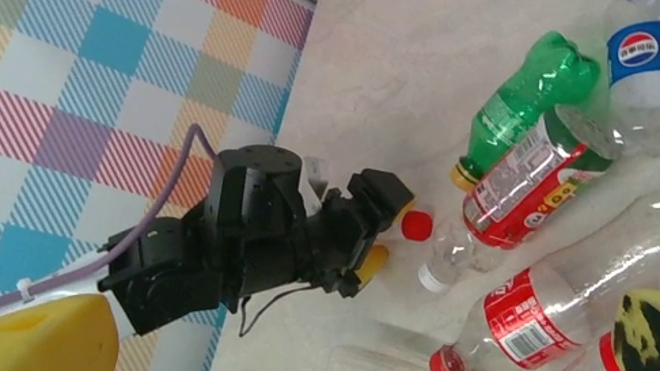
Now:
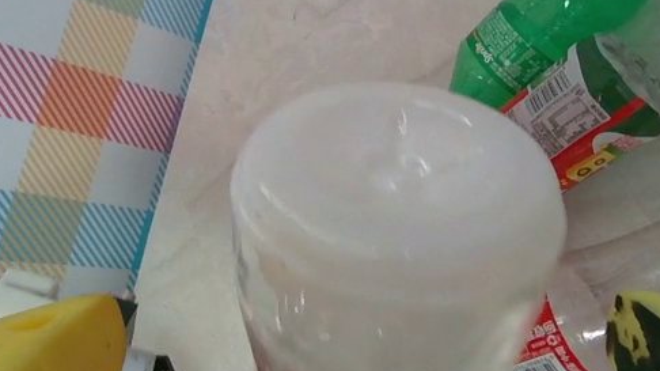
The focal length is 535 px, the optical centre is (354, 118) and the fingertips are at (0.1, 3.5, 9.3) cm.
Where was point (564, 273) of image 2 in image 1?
[542, 265]
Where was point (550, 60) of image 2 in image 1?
[533, 125]
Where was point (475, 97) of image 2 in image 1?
[485, 154]
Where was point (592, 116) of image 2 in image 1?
[555, 158]
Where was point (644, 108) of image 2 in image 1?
[587, 150]
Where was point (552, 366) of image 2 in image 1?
[536, 330]
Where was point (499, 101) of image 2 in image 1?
[500, 155]
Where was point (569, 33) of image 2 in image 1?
[544, 106]
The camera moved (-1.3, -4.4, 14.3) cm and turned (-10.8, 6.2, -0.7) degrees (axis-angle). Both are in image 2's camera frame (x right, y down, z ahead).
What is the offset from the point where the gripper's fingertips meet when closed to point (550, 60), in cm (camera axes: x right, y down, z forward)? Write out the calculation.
In image 1: (533, 125)
Lens distortion: small
Without the rotation = (533, 125) rotated by (10.8, -6.2, 0.7) degrees = (473, 26)
Parallax in x = 473 − 550 = -77 px
Pixels from centre = 473 − 354 = 119 px
Depth = (focal length × move right − pixels from centre × move ahead) ÷ parallax = (535 × (-1.3) − 119 × 14.3) ÷ (-77) = (-695.5 − 1701.7) ÷ (-77) = -2397.2 ÷ (-77) = 31.1 cm
Right of the camera = (x − centre x) × depth ÷ focal length = (550 − 354) × 31.1 ÷ 535 = 11.4 cm
Down from the camera = (y − centre y) × depth ÷ focal length = (60 − 118) × 31.1 ÷ 535 = -3.4 cm
Offset = (right, down, depth) − fingertips = (11.4, -3.4, 31.1) − (0.1, 3.5, 9.3) = (11.3, -6.9, 21.8) cm
Between the fingers? no
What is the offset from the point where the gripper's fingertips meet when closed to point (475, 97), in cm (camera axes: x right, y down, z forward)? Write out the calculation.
In image 1: (485, 154)
Lens distortion: small
Without the rotation = (485, 154) rotated by (10.8, -6.2, 0.7) degrees = (425, 54)
Parallax in x = 425 − 475 = -50 px
Pixels from centre = 425 − 354 = 71 px
Depth = (focal length × move right − pixels from centre × move ahead) ÷ parallax = (535 × (-1.3) − 71 × 14.3) ÷ (-50) = (-695.5 − 1015.3) ÷ (-50) = -1710.8 ÷ (-50) = 34.2 cm
Right of the camera = (x − centre x) × depth ÷ focal length = (475 − 354) × 34.2 ÷ 535 = 7.7 cm
Down from the camera = (y − centre y) × depth ÷ focal length = (97 − 118) × 34.2 ÷ 535 = -1.3 cm
Offset = (right, down, depth) − fingertips = (7.7, -1.3, 34.2) − (0.1, 3.5, 9.3) = (7.6, -4.8, 24.9) cm
Between the fingers? no
